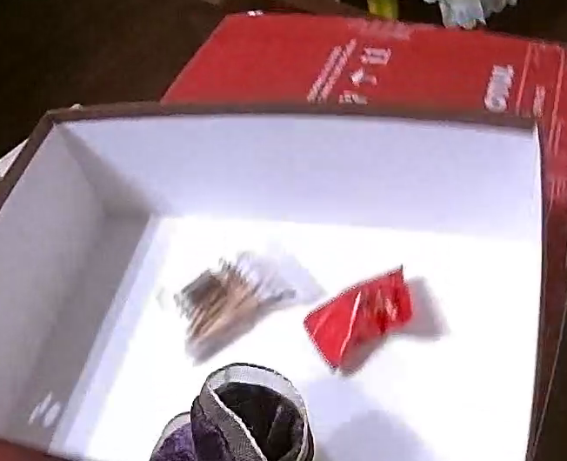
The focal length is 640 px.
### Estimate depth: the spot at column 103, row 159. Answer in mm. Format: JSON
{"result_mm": 485}

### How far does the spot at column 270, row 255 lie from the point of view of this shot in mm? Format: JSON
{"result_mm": 461}

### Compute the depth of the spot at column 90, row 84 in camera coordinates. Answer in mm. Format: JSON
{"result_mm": 1898}

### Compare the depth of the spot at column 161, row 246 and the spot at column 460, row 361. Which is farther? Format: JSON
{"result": "spot at column 161, row 246"}

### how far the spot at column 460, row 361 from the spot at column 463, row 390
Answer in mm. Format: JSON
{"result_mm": 21}

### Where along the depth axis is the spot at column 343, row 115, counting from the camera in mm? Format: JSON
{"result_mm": 395}

